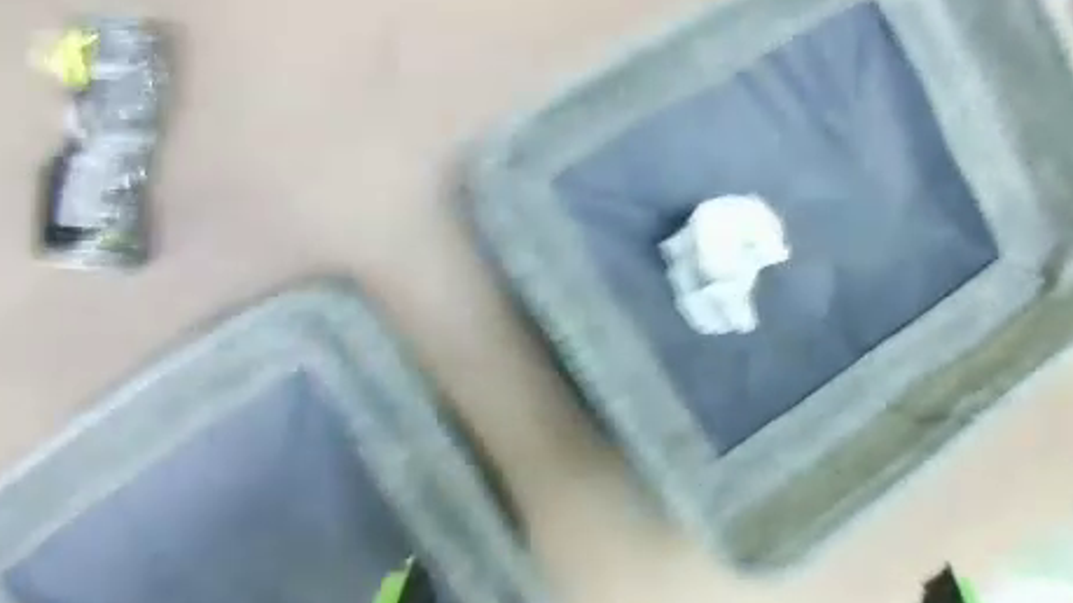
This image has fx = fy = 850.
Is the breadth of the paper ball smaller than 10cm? yes
